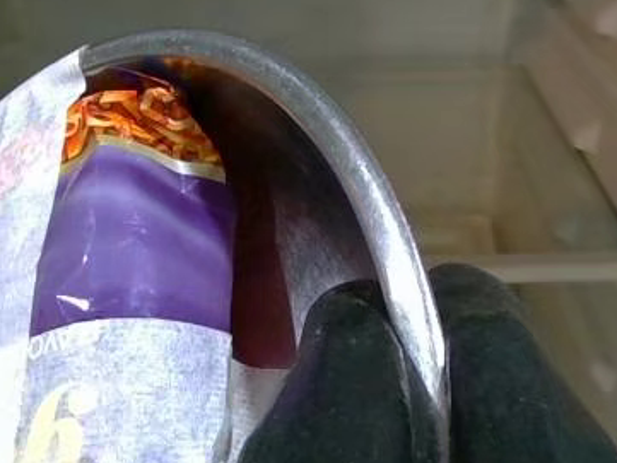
<question>Which object lies further away from the lens, the steel bowl at (320,134) or the spot at pixel (241,140)?
a. the spot at pixel (241,140) b. the steel bowl at (320,134)</question>
<answer>a. the spot at pixel (241,140)</answer>
<question>The spot at pixel (171,93) or the spot at pixel (496,397), farther from camera?
a. the spot at pixel (171,93) b. the spot at pixel (496,397)</question>
<answer>a. the spot at pixel (171,93)</answer>
<question>What's the distance to the spot at pixel (522,91) from the camera position?
a. 0.140 metres b. 0.302 metres c. 0.443 metres d. 0.205 metres</question>
<answer>c. 0.443 metres</answer>
<question>What's the range from the camera to the spot at pixel (40,115)?
a. 0.141 metres b. 0.306 metres</question>
<answer>a. 0.141 metres</answer>
<question>What depth would a depth sensor at the camera report for the spot at pixel (238,65)?
a. 0.119 metres b. 0.188 metres</question>
<answer>a. 0.119 metres</answer>
<question>distance camera the spot at pixel (47,298)
a. 0.057 metres b. 0.111 metres c. 0.215 metres</question>
<answer>b. 0.111 metres</answer>
<question>how far between the spot at pixel (522,91) and the spot at pixel (40,115)
a. 0.797 metres b. 3.806 metres c. 1.742 metres d. 0.365 metres</question>
<answer>d. 0.365 metres</answer>
